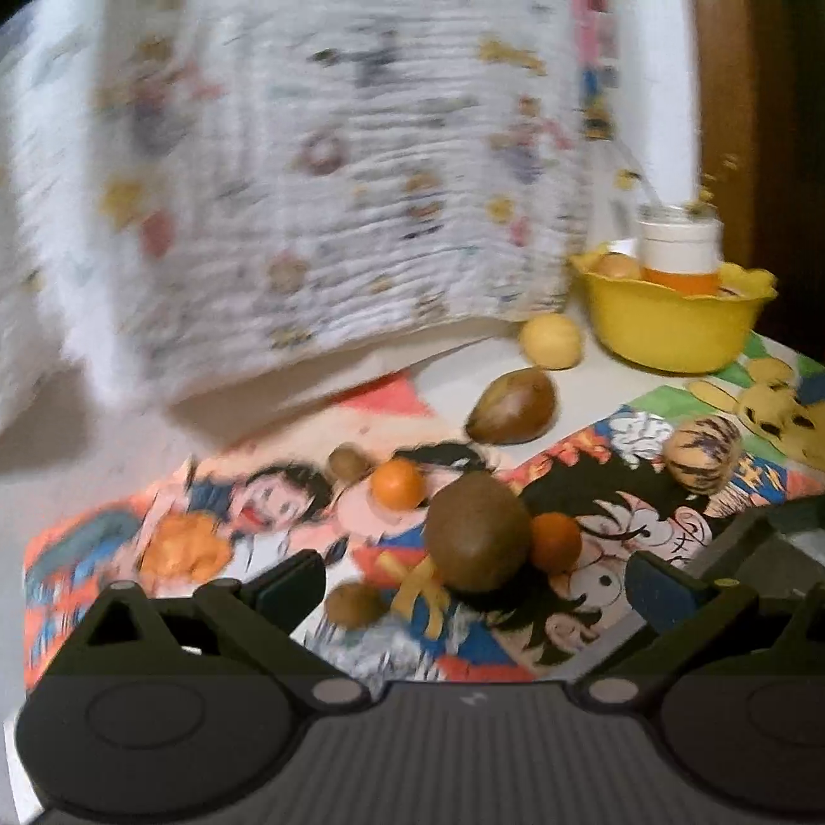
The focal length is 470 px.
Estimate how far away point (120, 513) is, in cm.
27.9
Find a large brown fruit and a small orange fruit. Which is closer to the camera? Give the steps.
Large brown fruit: at (476, 534), depth ≈ 22.2 cm
Small orange fruit: at (395, 482), depth ≈ 28.6 cm
Comparison: 22.2 < 28.6
Answer: large brown fruit
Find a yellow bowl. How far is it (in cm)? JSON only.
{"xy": [666, 330], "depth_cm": 39.3}
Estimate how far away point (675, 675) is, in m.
0.06
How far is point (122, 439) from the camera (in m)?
0.28
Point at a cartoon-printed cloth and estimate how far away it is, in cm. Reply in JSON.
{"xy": [236, 190], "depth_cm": 23.8}
